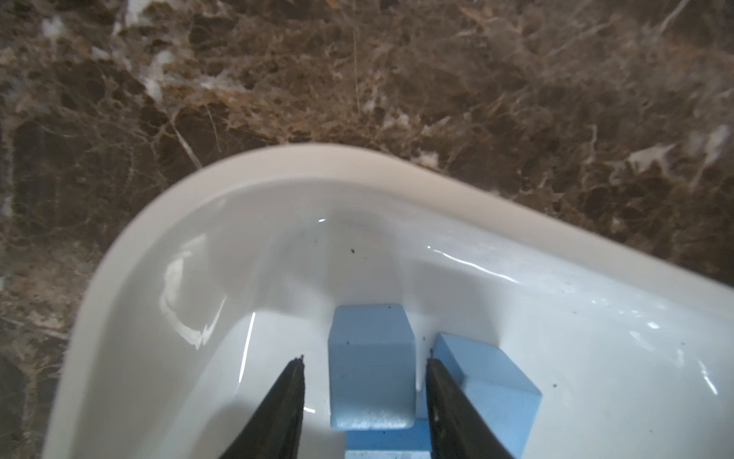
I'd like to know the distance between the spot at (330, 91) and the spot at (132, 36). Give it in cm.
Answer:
~8.2 centimetres
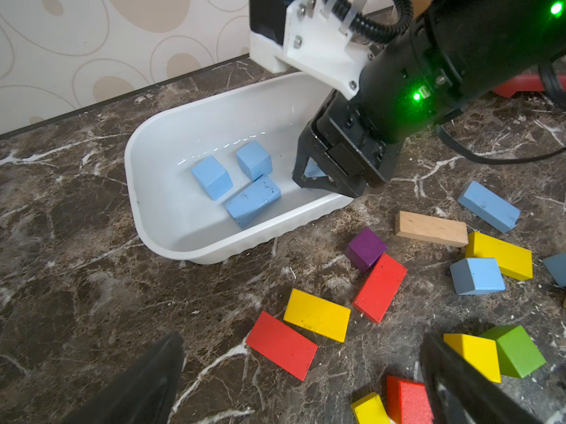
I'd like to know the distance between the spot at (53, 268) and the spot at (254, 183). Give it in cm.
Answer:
~22.6 centimetres
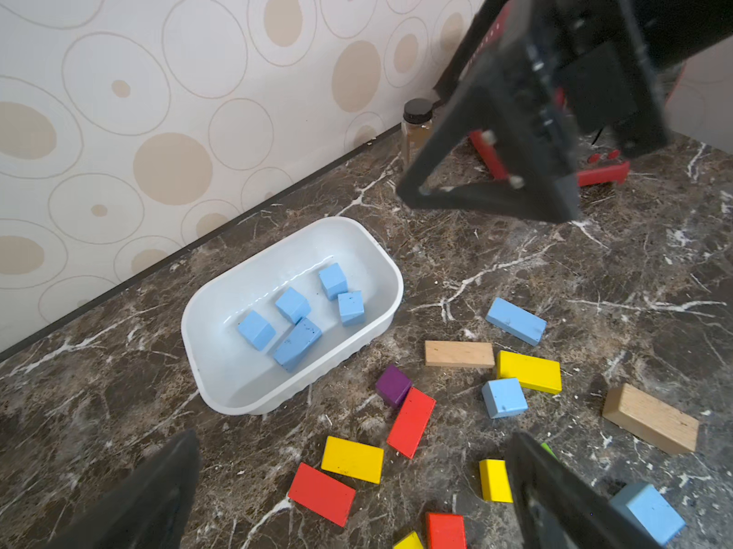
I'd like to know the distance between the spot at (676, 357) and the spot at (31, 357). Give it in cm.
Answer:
~80.9 centimetres
